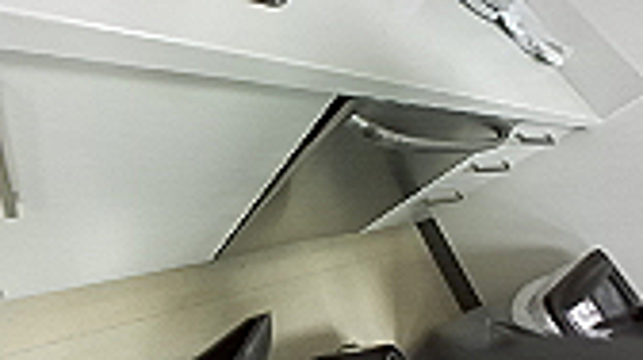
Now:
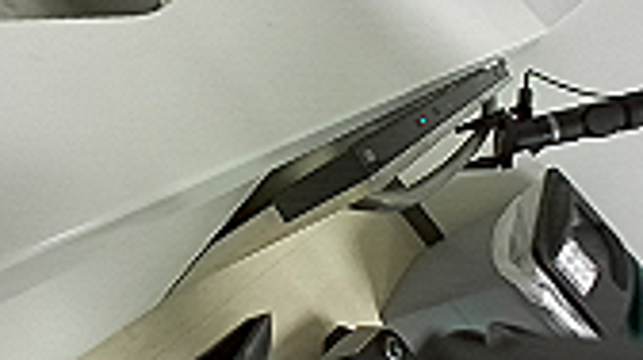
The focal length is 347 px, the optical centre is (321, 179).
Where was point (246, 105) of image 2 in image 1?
[303, 47]
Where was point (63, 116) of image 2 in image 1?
[234, 21]
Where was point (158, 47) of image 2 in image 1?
[273, 16]
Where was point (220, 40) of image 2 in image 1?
[300, 23]
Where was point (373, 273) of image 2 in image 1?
[400, 318]
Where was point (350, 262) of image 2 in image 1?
[379, 299]
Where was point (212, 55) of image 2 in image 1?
[295, 26]
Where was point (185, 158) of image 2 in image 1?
[271, 50]
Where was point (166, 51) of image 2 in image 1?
[275, 18]
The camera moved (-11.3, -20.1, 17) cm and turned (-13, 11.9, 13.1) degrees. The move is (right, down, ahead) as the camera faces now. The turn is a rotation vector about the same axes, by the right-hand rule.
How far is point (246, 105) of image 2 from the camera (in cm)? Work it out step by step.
In image 1: (303, 47)
Lens distortion: small
With the camera's turn undone = (303, 47) rotated by (13, -11.9, -13.1) degrees = (177, -44)
Disparity in y = -44 - 105 = -149 px
Pixels from centre = -44 - 179 = -223 px
Depth = (focal length × move down - pixels from centre × move ahead) / disparity = (347 × (-20.1) - (-223) × 17) / (-149) = (-6974.7 - (-3791)) / (-149) = -3183.7 / (-149) = 21.4 cm
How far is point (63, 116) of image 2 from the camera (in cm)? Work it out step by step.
In image 1: (234, 21)
Lens distortion: small
With the camera's turn undone = (234, 21) rotated by (13, -11.9, -13.1) degrees = (78, -68)
Disparity in y = -68 - 116 = -184 px
Pixels from centre = -68 - 179 = -247 px
Depth = (focal length × move down - pixels from centre × move ahead) / disparity = (347 × (-20.1) - (-247) × 17) / (-184) = (-6974.7 - (-4199)) / (-184) = -2775.7 / (-184) = 15.1 cm
